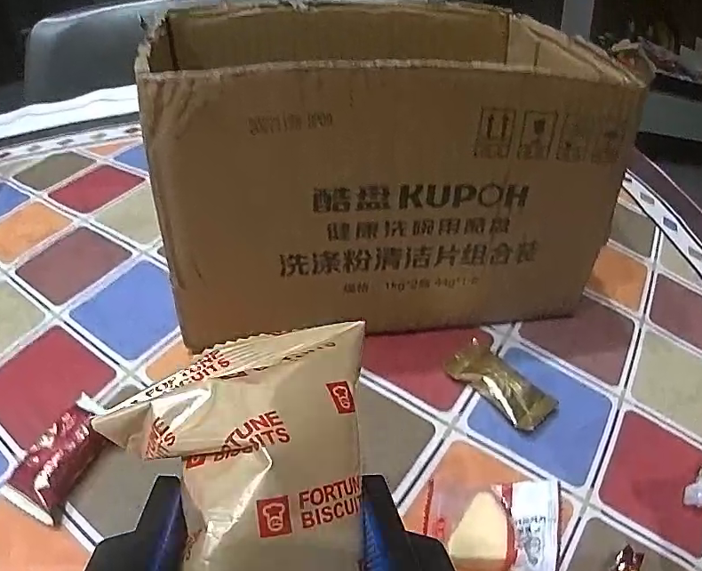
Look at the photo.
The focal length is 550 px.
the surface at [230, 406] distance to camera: 99 millimeters
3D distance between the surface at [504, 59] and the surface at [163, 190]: 259 millimeters
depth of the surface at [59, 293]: 318 millimeters
